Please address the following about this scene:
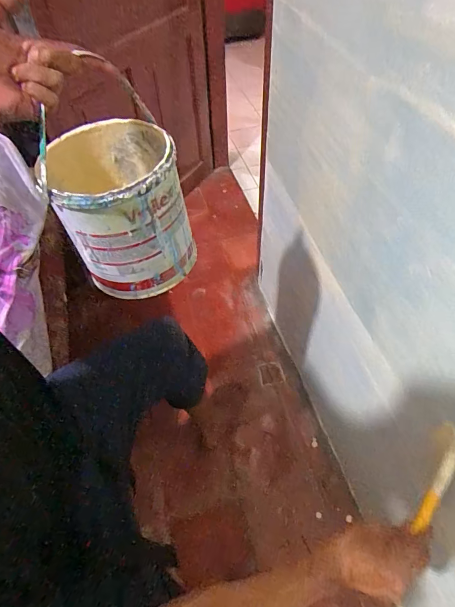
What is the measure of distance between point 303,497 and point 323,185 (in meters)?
0.768

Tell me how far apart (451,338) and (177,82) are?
1.258 meters

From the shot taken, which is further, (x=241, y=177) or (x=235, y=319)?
(x=241, y=177)

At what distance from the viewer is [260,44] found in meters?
2.079

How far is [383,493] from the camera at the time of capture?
3.066ft

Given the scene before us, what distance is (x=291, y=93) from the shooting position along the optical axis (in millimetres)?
778

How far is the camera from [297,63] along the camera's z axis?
0.718 meters

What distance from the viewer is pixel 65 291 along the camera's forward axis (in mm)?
920

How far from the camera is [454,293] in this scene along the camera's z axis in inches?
18.41

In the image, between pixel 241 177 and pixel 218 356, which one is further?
pixel 241 177

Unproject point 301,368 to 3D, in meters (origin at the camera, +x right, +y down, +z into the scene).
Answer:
(0.232, 0.204, 1.171)

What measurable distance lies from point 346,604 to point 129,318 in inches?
32.48

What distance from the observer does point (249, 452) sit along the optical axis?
105.4cm

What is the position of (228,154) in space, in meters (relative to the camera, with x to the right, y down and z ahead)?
(0.006, -0.715, 1.795)

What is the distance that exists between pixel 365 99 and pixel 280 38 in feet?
0.999

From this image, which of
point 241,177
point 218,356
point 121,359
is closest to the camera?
point 121,359

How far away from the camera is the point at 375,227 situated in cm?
60.3

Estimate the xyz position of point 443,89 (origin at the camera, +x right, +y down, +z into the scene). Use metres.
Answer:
(0.239, -0.236, 0.414)

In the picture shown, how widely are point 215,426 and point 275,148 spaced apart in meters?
0.783

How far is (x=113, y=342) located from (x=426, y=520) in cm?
71.3

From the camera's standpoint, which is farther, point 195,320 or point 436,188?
point 195,320

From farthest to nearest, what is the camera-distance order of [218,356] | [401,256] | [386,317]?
1. [218,356]
2. [386,317]
3. [401,256]

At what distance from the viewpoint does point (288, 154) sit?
2.906ft
